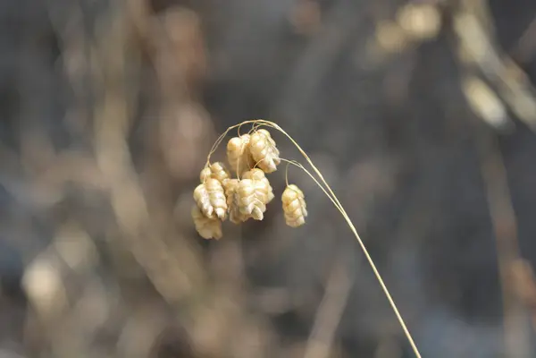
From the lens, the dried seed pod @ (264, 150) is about 0.217 meters away.
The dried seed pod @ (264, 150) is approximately 0.008 meters in width.
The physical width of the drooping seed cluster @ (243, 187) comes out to 0.032 meters.
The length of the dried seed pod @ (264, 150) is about 0.013 meters.
